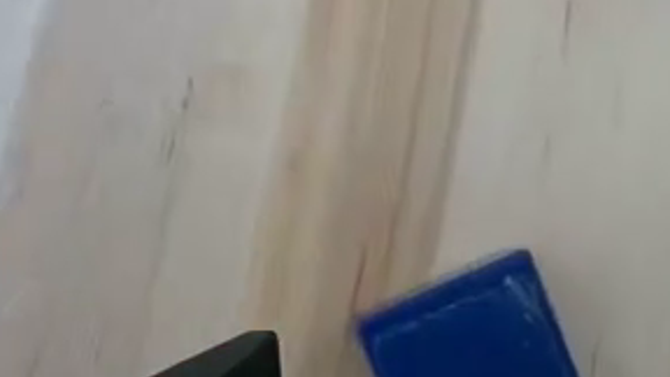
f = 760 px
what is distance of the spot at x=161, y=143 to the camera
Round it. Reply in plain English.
It's 15 centimeters away.
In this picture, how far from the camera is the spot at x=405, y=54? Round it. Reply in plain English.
Its depth is about 15 centimeters.
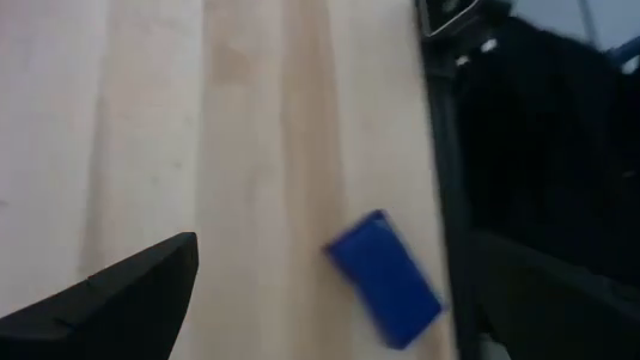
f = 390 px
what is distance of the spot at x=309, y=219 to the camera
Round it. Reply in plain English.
It's 20 centimeters away.
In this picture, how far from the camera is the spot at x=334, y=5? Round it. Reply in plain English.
Its depth is about 24 centimeters.
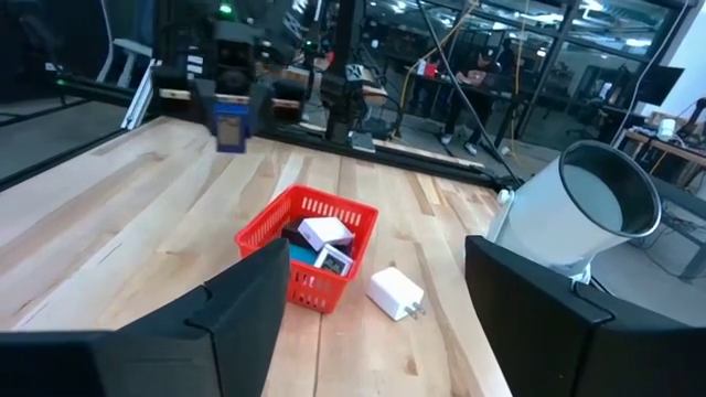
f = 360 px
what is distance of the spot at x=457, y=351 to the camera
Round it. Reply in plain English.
It's 34 centimeters away.
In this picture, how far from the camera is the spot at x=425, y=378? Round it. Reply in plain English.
Its depth is about 30 centimeters.
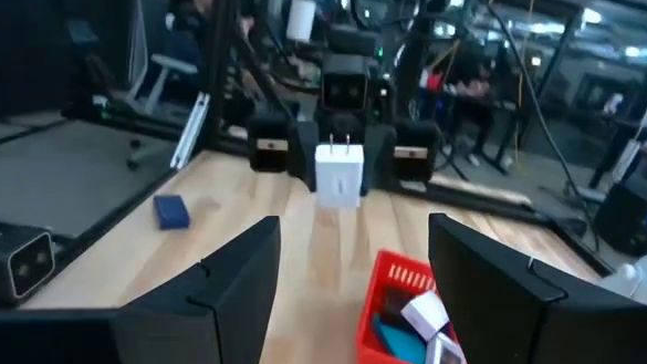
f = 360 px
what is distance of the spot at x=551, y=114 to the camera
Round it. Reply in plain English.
It's 413 centimeters away.
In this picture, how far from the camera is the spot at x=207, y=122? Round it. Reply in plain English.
Its depth is about 67 centimeters.
